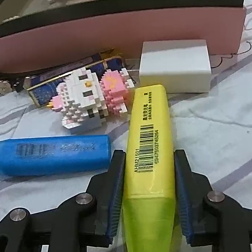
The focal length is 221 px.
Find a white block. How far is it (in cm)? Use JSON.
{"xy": [175, 67], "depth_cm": 14.8}
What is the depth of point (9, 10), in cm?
25.5
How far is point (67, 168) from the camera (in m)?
0.123
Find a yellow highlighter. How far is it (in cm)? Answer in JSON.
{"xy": [150, 143], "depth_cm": 11.3}
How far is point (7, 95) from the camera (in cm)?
17.3
